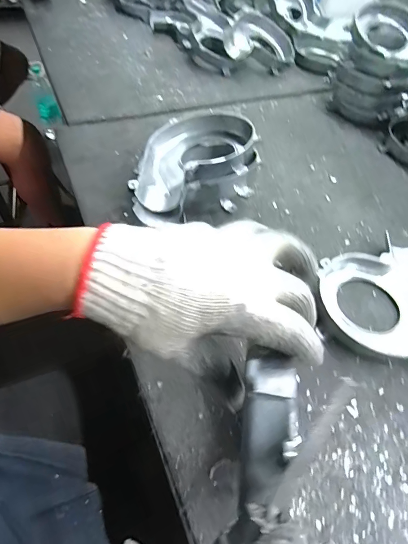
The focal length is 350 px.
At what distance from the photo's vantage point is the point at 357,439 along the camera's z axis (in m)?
0.350

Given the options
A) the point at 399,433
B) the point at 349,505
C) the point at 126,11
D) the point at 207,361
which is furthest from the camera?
the point at 126,11

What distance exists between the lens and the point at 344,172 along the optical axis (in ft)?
2.009

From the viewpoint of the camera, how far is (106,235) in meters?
0.236

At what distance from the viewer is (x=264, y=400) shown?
22.0cm

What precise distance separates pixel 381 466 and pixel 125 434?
0.420 metres

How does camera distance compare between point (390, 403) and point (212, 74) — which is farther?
point (212, 74)

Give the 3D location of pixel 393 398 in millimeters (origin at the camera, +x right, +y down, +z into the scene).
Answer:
(201, 134, 380)

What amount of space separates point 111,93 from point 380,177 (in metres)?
0.534

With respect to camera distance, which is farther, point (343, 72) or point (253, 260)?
point (343, 72)

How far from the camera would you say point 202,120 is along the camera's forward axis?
1.777 feet

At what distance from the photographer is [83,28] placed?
2.749 ft

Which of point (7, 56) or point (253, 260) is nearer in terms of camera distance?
point (253, 260)

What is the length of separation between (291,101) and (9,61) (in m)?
0.957

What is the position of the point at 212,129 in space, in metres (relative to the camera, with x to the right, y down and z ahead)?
(0.012, -0.218, 0.538)

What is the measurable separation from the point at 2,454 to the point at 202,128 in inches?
19.81

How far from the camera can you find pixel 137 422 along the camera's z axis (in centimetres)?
61.3

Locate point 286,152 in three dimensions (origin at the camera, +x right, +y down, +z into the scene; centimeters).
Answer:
(14.7, -21.3, 63.1)

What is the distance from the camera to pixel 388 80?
25.21 inches

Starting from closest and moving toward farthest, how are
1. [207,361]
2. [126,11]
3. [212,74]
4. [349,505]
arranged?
[207,361] → [349,505] → [212,74] → [126,11]

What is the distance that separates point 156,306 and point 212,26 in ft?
2.822

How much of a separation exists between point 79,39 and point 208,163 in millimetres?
596

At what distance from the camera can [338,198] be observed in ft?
1.872
